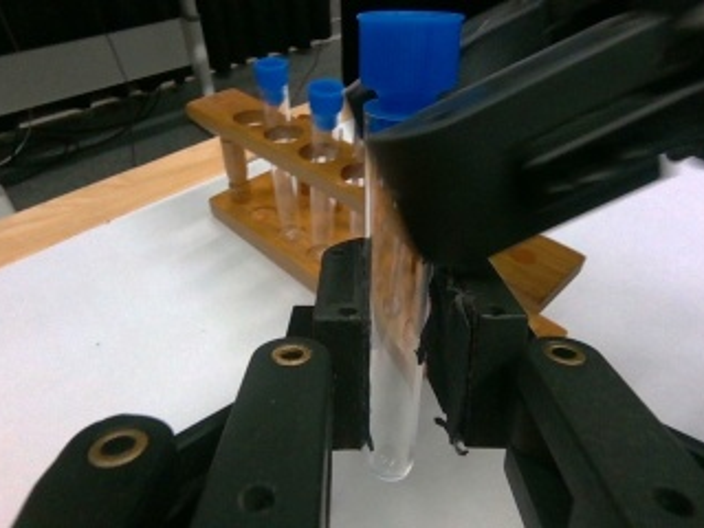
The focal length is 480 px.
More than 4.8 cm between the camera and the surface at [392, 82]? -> yes
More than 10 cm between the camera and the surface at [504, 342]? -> no
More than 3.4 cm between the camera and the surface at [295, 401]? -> yes
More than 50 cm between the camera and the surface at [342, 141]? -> no
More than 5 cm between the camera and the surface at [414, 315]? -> yes
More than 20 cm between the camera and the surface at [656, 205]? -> yes
